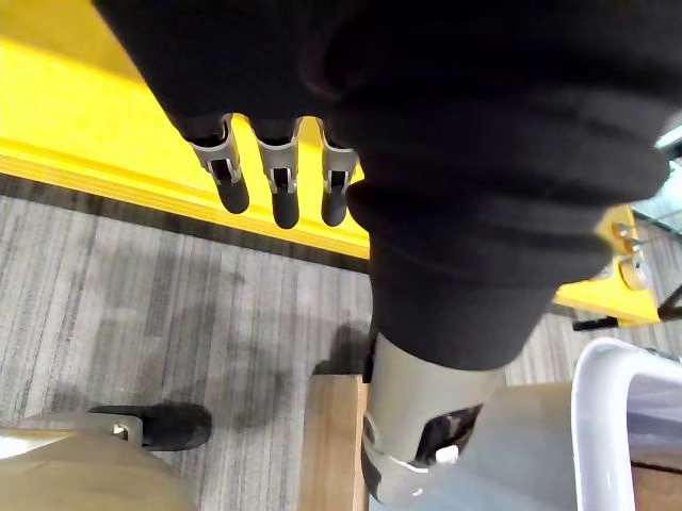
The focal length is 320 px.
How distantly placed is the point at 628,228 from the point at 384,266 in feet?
3.666

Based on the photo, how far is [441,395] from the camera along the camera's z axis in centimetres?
8.0

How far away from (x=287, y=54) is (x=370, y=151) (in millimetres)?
24

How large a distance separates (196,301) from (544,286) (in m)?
0.599

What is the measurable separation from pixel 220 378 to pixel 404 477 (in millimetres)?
533

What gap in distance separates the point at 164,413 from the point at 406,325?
58.1cm

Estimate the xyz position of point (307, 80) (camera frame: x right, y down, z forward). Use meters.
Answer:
(-0.008, -0.038, 0.065)

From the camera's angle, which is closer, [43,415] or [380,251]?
[380,251]

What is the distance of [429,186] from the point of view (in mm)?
58

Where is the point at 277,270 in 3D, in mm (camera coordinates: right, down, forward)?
(-143, 9, 653)

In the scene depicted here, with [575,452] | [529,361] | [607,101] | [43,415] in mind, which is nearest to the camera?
[607,101]

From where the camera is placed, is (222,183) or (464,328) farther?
(222,183)

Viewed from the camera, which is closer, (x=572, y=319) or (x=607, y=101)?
(x=607, y=101)

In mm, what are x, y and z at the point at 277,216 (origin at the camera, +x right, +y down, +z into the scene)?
(-42, -30, 192)

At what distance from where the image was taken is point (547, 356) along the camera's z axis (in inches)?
36.97

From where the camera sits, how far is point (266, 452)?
563mm

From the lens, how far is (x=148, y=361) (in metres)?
0.523

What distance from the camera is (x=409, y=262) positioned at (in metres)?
0.065

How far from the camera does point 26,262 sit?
0.489 metres

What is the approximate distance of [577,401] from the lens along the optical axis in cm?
22.4

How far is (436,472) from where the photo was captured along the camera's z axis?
9.7 centimetres

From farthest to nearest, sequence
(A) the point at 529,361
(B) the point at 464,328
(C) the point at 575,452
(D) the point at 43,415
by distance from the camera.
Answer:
(A) the point at 529,361 > (D) the point at 43,415 > (C) the point at 575,452 > (B) the point at 464,328

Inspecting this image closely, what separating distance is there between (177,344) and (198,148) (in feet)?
1.675
